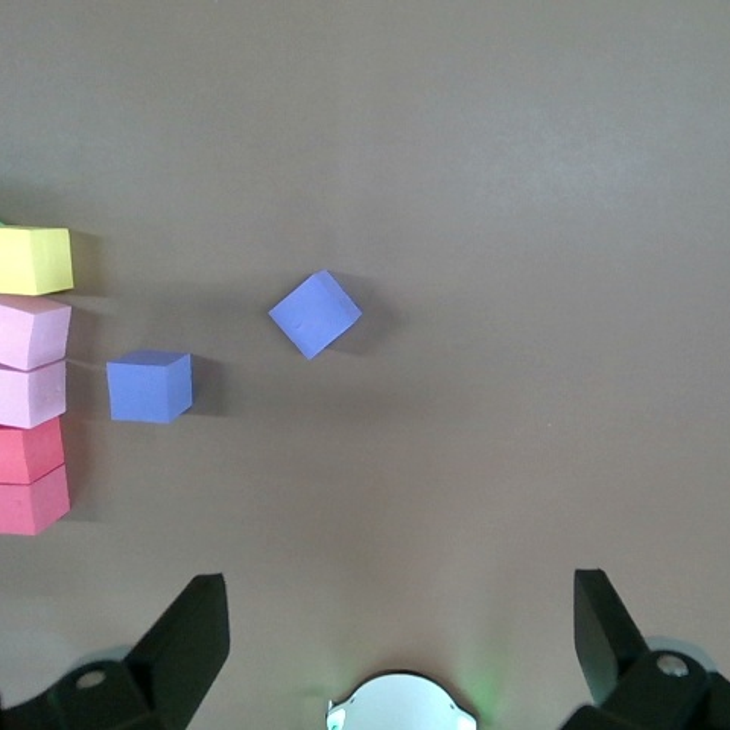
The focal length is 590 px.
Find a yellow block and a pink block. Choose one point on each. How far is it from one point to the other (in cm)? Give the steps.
Yellow block: at (15, 259), depth ≈ 55.7 cm
Pink block: at (15, 330), depth ≈ 57.6 cm
Gap in the image plane ≈ 6.9 cm
Depth gap = 57.6 − 55.7 = 1.9 cm
Total distance = √(gap in the image plane² + depth gap²) = √(6.9² + 1.9²) = 7.2 cm
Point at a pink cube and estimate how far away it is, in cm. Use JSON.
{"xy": [8, 396], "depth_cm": 59.3}
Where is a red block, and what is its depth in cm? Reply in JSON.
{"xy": [8, 455], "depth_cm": 61.0}
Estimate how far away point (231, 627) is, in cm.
72.5
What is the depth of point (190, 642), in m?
0.127
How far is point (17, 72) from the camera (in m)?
0.572
